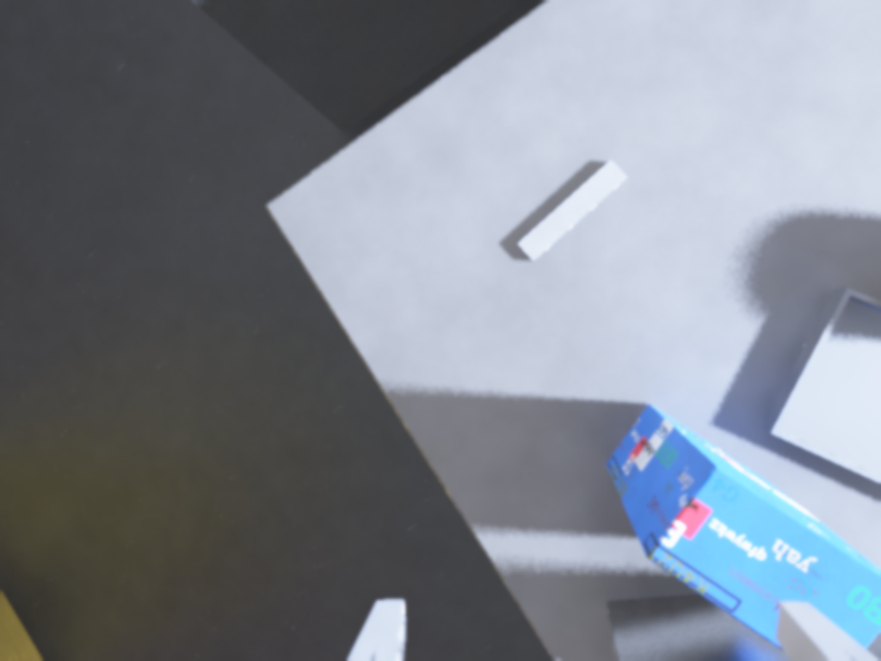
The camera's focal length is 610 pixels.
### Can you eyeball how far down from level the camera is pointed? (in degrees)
81

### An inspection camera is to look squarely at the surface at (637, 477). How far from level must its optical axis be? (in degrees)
0

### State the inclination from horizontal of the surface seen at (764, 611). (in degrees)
0

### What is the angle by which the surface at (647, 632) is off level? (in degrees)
90

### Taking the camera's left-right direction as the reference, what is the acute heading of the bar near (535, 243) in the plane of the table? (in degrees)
42

